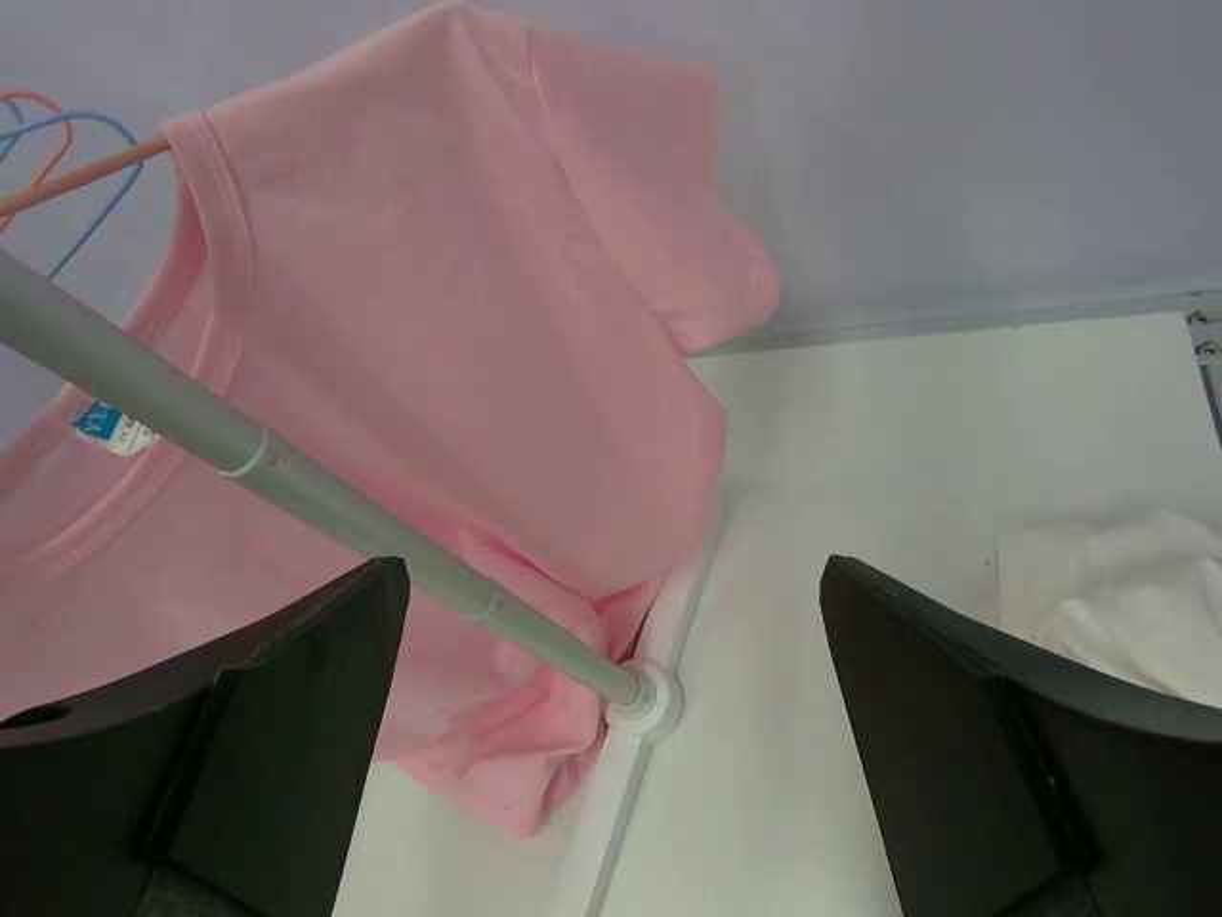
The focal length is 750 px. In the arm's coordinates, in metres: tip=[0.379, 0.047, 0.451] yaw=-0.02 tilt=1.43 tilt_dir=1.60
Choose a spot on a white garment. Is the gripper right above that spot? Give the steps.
White garment: at (1121, 597)
Spot straight below the gripper: (831, 813)
Offset right in the image ≈ 0.171 m
Offset up in the image ≈ 0.077 m
Image right, in the arm's axes = (cos(yaw), sin(yaw)) = (cos(-0.02), sin(-0.02)) = (1.000, -0.020)
Image up, in the arm's axes = (-sin(yaw), cos(yaw)) = (0.020, 1.000)
Move = offset right · image right + offset up · image up = 0.171 · (1.000, -0.020) + 0.077 · (0.020, 1.000) = (0.173, 0.074) m
Goal = tip + move = (0.379, 0.047) + (0.173, 0.074) = (0.552, 0.121) m
Distance to move = √(0.173² + 0.074²) = 0.188 m
Lined up (within 0.02 m)? 0.188 ≥ 0.02, so no
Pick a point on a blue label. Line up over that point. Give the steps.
Blue label: at (104, 425)
Spot straight below the gripper: (831, 813)
Offset right in the image ≈ -0.202 m
Offset up in the image ≈ 0.093 m
Image right, in the arm's axes = (cos(yaw), sin(yaw)) = (cos(-0.02), sin(-0.02)) = (1.000, -0.020)
Image up, in the arm's axes = (-sin(yaw), cos(yaw)) = (0.020, 1.000)
Move = offset right · image right + offset up · image up = -0.202 · (1.000, -0.020) + 0.093 · (0.020, 1.000) = (-0.200, 0.097) m
Goal = tip + move = (0.379, 0.047) + (-0.200, 0.097) = (0.179, 0.144) m
Distance to move = √((-0.200)² + 0.097²) = 0.222 m
Lined up before moving (within 0.02 m)? 0.222 ≥ 0.02, so no
